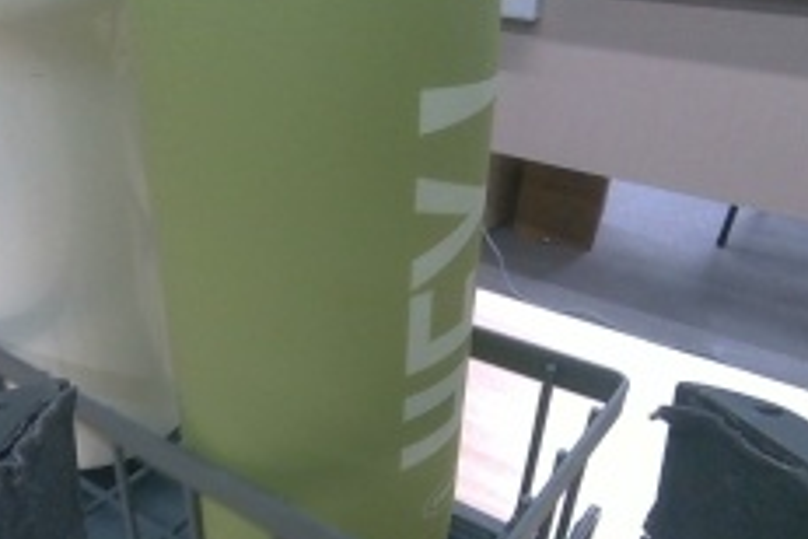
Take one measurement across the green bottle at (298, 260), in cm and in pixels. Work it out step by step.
Real span ≈ 6.2 cm
Opposite edges: (162, 260), (473, 260)
Span in pixels = 473 − 162 = 311 px
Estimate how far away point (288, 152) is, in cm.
12.7
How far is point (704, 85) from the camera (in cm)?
135.3
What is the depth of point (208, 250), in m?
0.143
